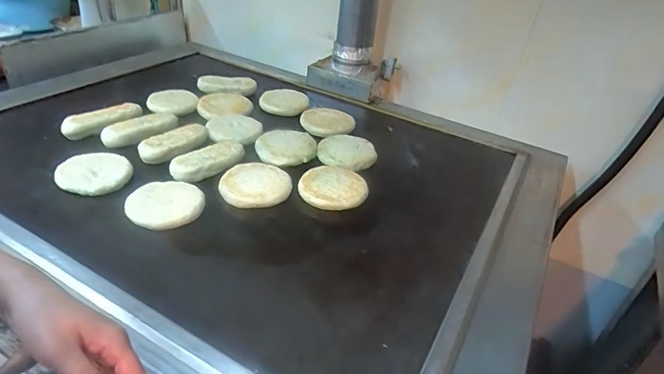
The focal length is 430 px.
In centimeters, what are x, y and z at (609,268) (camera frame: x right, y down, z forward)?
(75.2, 22.1, 117.2)

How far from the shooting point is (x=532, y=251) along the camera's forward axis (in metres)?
0.714

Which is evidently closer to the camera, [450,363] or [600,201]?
[450,363]

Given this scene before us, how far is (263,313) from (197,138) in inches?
17.90

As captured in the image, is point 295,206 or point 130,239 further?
point 295,206

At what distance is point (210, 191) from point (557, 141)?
1.064 meters

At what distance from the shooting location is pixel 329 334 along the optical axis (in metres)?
0.542

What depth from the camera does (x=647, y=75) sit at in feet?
3.683

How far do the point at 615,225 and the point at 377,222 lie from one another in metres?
0.756

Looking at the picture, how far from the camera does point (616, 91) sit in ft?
3.884

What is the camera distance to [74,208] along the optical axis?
69.6cm

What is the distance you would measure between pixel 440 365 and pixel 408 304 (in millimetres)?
91

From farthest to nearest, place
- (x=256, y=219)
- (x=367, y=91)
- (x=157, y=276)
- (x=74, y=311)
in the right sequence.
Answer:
(x=367, y=91) > (x=256, y=219) > (x=157, y=276) > (x=74, y=311)

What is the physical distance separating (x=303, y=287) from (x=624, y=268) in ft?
3.230

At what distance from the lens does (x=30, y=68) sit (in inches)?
43.98

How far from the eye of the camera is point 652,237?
3.543 ft

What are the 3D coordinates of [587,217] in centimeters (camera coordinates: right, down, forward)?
(66.7, 7.9, 112.8)

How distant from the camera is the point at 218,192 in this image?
76.2 centimetres

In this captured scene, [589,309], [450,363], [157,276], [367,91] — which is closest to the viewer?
[450,363]

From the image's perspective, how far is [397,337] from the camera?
536 millimetres

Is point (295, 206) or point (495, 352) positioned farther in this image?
point (295, 206)

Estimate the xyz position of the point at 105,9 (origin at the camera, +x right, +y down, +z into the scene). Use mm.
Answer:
(-723, -568, 1381)

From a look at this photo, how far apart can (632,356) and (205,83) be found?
4.376 ft
